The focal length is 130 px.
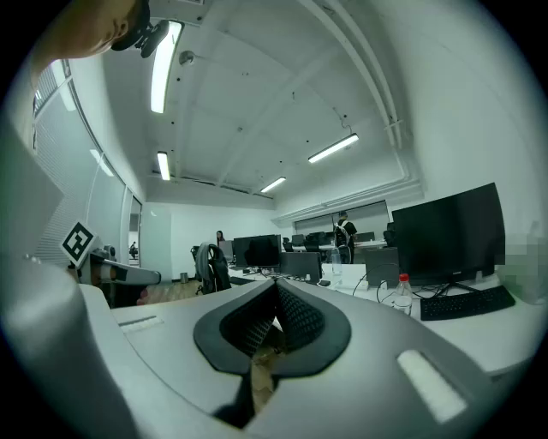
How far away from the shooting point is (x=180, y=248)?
132.00 inches

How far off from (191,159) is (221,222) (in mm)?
2279

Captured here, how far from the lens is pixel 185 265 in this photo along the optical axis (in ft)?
10.889

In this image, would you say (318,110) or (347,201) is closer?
(318,110)

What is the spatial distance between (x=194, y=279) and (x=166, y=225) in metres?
1.884

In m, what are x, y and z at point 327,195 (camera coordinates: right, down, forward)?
(1.652, -0.682, 3.860)

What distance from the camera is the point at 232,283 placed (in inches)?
45.26

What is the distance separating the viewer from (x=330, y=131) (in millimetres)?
2529

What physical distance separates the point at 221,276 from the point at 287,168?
3722 mm

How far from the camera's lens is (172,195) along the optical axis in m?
3.526

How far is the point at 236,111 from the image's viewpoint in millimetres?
2053

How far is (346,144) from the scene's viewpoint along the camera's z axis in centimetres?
214.3

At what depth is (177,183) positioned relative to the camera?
12.134 ft

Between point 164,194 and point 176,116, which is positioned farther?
point 164,194

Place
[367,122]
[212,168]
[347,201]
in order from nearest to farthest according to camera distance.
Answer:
[367,122]
[347,201]
[212,168]

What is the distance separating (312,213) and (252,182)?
2.551 m

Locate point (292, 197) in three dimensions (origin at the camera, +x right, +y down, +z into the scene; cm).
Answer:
(69.6, -76.3, 507.7)

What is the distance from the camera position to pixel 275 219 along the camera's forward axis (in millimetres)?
5607

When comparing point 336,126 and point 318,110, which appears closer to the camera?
point 318,110

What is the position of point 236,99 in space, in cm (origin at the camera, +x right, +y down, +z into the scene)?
(-68.5, -211.1, 178.6)

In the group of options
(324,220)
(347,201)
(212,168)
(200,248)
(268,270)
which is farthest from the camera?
(324,220)

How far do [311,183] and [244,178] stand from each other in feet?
7.920

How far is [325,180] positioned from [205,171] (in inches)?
155.04
